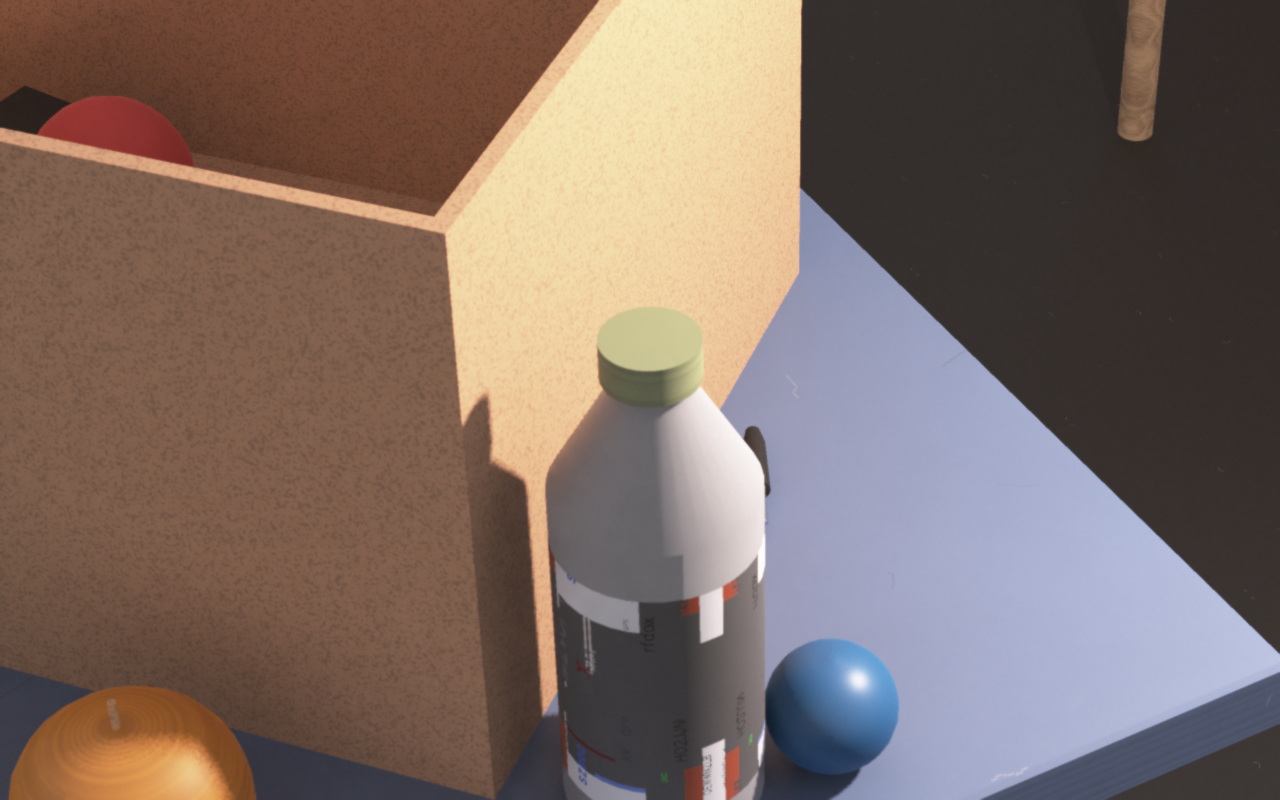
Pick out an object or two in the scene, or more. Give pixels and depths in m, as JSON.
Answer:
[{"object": "ball", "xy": [831, 706], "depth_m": 0.876}]

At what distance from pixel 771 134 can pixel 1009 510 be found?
164mm

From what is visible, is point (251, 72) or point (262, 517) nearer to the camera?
point (262, 517)

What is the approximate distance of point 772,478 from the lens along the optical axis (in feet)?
3.339

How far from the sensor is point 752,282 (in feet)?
3.462

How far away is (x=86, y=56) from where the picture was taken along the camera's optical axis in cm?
117.8

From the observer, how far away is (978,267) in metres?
2.145

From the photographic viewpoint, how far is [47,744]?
0.835 metres

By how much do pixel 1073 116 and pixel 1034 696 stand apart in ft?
4.697

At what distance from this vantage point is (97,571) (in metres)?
0.903

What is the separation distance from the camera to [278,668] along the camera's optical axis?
0.899 m

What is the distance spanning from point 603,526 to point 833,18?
5.504 feet

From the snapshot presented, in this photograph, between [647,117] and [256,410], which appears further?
[647,117]

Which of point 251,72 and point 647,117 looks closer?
point 647,117

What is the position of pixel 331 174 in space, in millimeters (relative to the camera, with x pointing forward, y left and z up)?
(1167, 127, 93)

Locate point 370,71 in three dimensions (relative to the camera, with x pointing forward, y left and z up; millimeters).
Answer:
(1126, 107, 131)

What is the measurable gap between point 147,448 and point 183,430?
1.8cm

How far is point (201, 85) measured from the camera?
116.4 cm
